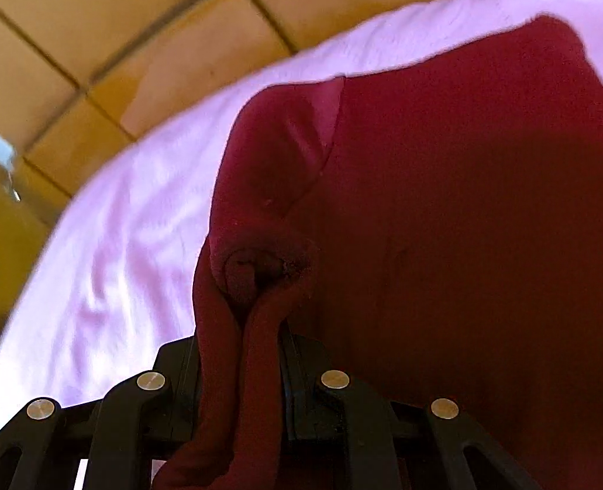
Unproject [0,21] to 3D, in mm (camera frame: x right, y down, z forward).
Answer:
(-486, -374, 359)

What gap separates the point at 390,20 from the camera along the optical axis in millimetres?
324

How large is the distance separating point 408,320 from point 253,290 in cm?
5.9

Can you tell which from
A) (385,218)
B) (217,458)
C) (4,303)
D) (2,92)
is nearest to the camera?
(217,458)

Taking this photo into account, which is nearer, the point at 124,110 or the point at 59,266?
the point at 59,266

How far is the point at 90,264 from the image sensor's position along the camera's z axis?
39.1 cm

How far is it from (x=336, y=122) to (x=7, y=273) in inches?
79.41

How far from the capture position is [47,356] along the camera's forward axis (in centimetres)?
34.1

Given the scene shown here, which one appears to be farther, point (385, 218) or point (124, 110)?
point (124, 110)

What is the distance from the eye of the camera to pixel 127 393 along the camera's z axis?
6.7 cm

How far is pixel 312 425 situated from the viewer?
70 millimetres

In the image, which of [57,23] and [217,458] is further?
[57,23]

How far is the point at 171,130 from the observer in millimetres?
459

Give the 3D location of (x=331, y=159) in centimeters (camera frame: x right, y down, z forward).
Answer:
(1.5, -4.2, 17.6)

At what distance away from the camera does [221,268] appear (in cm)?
9.9

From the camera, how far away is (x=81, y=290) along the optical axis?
372 millimetres

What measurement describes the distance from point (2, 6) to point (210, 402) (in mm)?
665

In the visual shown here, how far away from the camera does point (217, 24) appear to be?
0.411 meters

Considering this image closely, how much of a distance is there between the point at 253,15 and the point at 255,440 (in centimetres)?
47.4

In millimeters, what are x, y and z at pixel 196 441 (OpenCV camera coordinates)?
(-20, 41, 65)

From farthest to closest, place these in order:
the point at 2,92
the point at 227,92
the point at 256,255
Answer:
1. the point at 2,92
2. the point at 227,92
3. the point at 256,255

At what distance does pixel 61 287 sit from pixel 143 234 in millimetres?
171

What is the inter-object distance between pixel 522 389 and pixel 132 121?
0.657 m
